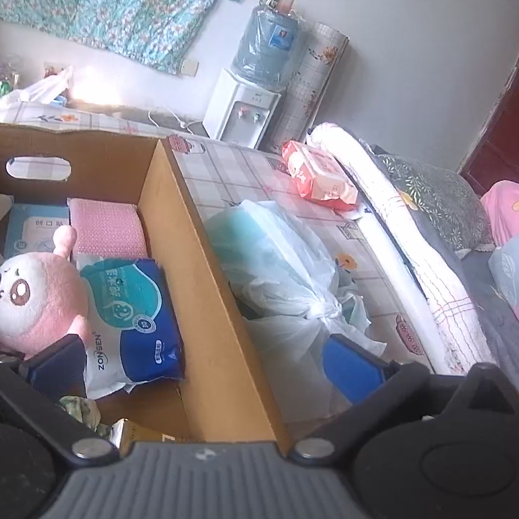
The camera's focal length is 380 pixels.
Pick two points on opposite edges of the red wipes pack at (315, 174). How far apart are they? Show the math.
Physical span ~ 14.6 cm
Edges: (284, 163), (354, 189)
Apparent span = sqrt((354 - 284)**2 + (189 - 163)**2) = 75 px
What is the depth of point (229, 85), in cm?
179.8
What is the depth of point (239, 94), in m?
1.754
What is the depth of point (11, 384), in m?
0.076
